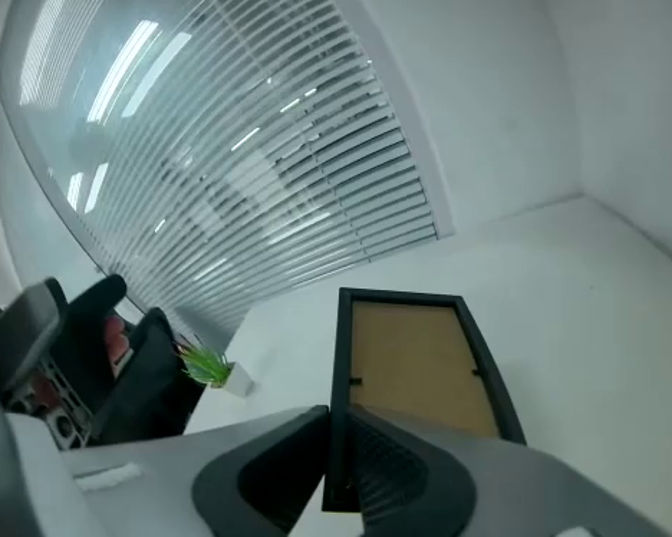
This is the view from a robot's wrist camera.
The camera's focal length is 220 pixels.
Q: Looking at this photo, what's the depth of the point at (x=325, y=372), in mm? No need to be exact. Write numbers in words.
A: Two hundred eighty-seven millimetres
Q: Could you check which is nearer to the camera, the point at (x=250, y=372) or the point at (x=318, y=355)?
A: The point at (x=318, y=355)
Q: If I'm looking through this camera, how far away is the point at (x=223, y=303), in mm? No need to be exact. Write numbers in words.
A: Six hundred forty-four millimetres
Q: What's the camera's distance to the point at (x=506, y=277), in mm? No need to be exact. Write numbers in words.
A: Two hundred fifty-four millimetres
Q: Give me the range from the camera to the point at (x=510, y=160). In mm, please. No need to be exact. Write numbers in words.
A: Three hundred two millimetres
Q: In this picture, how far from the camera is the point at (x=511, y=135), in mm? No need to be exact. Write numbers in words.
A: Two hundred seventy-nine millimetres
